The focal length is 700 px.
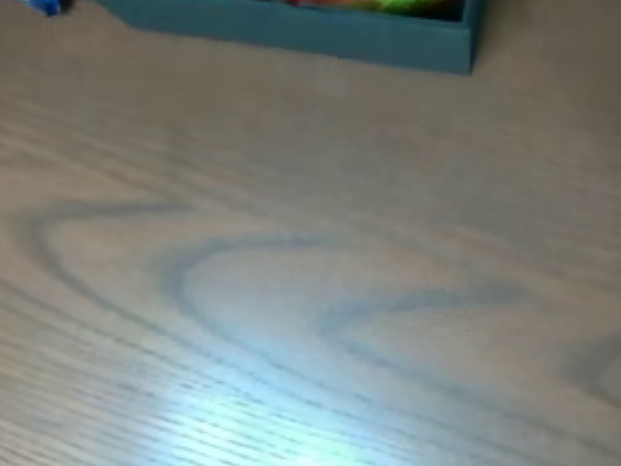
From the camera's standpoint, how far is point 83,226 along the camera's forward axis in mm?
430

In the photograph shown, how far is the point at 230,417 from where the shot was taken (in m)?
0.405

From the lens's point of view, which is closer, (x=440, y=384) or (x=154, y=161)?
(x=440, y=384)

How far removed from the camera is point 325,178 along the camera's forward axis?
1.312ft

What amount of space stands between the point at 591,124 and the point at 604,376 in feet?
0.437

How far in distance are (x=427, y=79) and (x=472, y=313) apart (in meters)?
0.132

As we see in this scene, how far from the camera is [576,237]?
0.370 meters

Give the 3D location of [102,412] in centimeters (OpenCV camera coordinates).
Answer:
(-12.4, 10.7, 42.2)

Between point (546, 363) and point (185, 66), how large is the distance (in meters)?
0.266

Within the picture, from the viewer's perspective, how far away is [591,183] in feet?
1.211

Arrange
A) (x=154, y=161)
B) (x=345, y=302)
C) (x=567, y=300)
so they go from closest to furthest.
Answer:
(x=567, y=300) < (x=345, y=302) < (x=154, y=161)

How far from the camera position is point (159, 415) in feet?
1.359

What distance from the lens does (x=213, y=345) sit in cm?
40.9

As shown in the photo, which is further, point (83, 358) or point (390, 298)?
point (83, 358)

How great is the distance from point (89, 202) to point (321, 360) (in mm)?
170

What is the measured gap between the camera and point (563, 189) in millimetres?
372

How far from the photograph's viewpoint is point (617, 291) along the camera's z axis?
1.194ft

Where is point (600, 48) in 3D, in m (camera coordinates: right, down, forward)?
(0.156, -0.099, 0.371)

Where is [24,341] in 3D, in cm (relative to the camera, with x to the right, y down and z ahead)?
(-17.5, 6.6, 43.5)

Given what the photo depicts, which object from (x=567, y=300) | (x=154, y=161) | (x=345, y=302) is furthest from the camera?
(x=154, y=161)

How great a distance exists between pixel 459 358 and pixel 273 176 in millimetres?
146
